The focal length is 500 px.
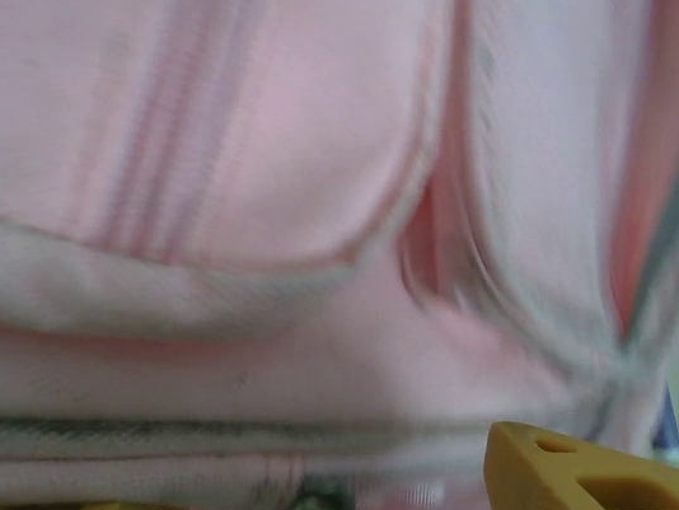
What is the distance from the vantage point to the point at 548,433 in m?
0.084

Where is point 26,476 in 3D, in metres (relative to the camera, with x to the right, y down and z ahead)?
(-0.040, 0.028, 0.061)

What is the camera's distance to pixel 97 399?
6.7 cm

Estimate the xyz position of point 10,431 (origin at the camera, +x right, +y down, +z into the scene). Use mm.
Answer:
(-42, 23, 62)

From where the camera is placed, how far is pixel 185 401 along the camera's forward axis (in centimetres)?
7.3

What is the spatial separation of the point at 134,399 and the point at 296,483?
0.032 metres

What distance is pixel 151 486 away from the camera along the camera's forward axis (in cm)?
6.9

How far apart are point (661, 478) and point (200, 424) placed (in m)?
0.068

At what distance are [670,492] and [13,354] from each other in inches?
3.52

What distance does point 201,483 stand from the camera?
0.074 meters

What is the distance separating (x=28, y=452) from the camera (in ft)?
0.204

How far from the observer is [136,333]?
0.223 ft

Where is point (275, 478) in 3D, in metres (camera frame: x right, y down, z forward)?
(-0.011, 0.037, 0.080)

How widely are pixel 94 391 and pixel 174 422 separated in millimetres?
13

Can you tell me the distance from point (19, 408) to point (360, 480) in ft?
0.192

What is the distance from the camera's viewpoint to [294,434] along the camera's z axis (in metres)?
0.085

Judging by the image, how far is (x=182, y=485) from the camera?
7.2cm
